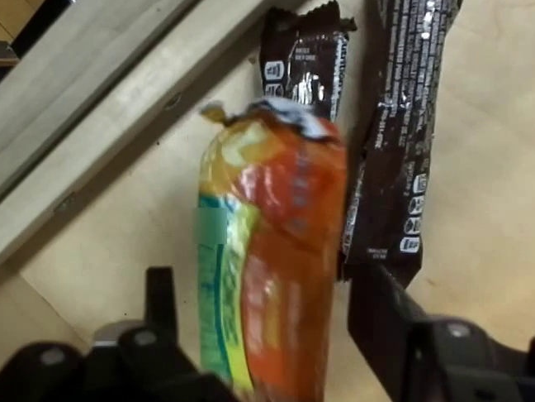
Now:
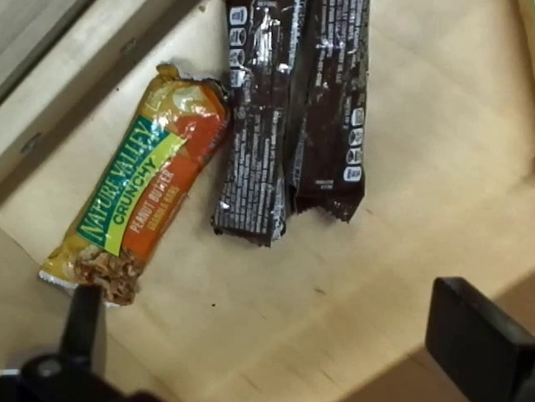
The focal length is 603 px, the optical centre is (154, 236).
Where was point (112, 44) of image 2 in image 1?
[157, 104]
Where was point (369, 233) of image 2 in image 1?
[430, 305]
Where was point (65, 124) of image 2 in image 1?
[101, 178]
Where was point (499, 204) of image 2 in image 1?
out of view
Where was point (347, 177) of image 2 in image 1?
[403, 248]
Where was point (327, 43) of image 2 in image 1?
[391, 102]
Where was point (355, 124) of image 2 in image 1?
[416, 191]
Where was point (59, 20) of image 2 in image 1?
[102, 83]
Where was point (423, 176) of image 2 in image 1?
[492, 246]
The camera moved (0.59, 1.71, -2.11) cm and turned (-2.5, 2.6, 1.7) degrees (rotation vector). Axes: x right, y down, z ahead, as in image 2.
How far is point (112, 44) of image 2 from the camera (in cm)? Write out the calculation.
In image 1: (157, 104)
Lens distortion: small
Without the rotation = (157, 104) rotated by (2.5, -2.6, -1.7) degrees = (125, 76)
Parallax in y = 76 − 44 = 32 px
Pixels from centre = 76 − 236 = -160 px
Depth = (focal length × move down − pixels from centre × move ahead) / parallax = (603 × 1.71 − (-160) × (-2.11)) / 32 = (1031.13 − 337.6) / 32 = 693.53 / 32 = 21.7 cm
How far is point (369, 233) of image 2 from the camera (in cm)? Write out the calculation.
In image 1: (430, 305)
Lens distortion: small
Without the rotation = (430, 305) rotated by (2.5, -2.6, -1.7) degrees = (398, 270)
Parallax in y = 270 − 233 = 37 px
Pixels from centre = 270 − 236 = 34 px
Depth = (focal length × move down − pixels from centre × move ahead) / parallax = (603 × 1.71 − 34 × (-2.11)) / 37 = (1031.13 − (-71.74)) / 37 = 1102.87 / 37 = 29.8 cm
